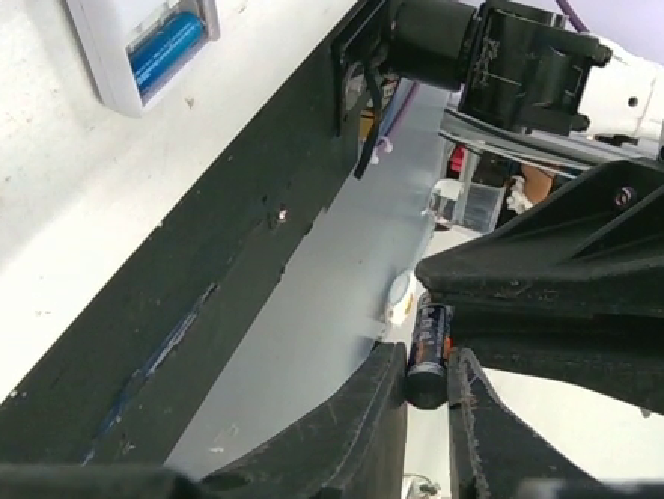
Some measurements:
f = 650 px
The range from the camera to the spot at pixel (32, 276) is nine inches.
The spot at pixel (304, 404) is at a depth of twenty-four inches.
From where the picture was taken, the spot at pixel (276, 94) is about fourteen inches away.
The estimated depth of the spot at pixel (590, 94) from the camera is seventeen inches.
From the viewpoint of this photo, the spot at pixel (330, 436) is four inches away.
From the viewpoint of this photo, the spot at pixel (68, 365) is ten inches away.
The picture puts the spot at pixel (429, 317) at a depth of six inches.
